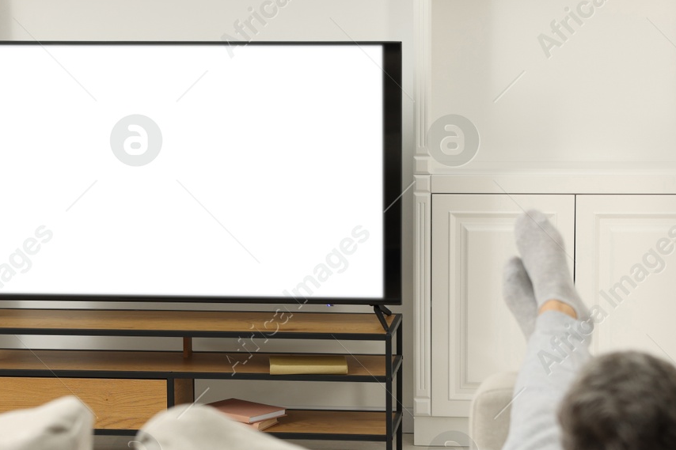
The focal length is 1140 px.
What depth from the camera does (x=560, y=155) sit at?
371 centimetres

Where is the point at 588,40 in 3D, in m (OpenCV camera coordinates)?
(0.79, -0.58, 3.68)

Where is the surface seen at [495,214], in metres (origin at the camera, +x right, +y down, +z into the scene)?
(0.47, -0.03, 3.46)

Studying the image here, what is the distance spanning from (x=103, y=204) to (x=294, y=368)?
2.50 feet

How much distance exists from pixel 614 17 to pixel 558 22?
0.18m

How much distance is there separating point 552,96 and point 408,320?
0.85 meters

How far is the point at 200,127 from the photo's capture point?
3.40 meters

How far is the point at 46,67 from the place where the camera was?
3.39 m

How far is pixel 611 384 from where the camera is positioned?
1129 mm

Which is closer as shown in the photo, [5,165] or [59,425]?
[59,425]

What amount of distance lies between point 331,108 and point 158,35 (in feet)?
2.35

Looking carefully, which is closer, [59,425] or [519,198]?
[59,425]

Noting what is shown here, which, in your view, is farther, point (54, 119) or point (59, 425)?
point (54, 119)

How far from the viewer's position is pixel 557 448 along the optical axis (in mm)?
1590

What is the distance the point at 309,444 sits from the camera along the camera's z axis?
12.1 feet

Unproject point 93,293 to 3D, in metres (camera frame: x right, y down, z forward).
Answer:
(-0.75, 0.21, 3.45)

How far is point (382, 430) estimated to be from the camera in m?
3.32

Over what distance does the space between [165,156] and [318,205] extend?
0.48 meters

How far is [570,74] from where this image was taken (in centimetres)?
369

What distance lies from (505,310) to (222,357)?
2.88ft

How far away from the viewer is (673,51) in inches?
145
